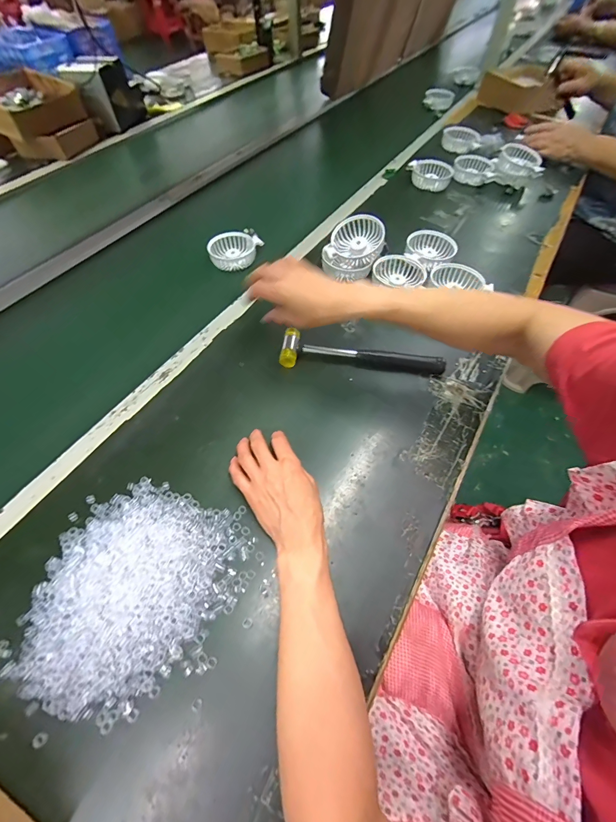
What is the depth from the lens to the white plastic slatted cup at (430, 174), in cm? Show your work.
Edge pixels: (407, 169), (453, 169)
Real span across the view ≈ 11.1 cm
Span in the image = 453 - 407 = 46 px
Focal length ≈ 350 px
Distance from the camera = focal length · real span / span in the image = 350 · 11.1 / 46 = 84.5 cm
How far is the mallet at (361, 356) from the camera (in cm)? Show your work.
Edge pixels: (282, 343), (442, 375)
Real span across the view ≈ 24.2 cm
Span in the image = √((442 - 282)² + (375 - 343)²) = 163 px
Distance from the camera = focal length · real span / span in the image = 350 · 24.2 / 163 = 52.0 cm
